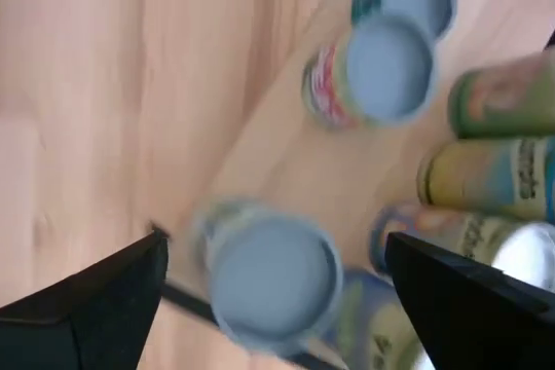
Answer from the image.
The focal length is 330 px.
Distance of the can near (514,99) from the gripper fingertips?
Answer: 22.7cm
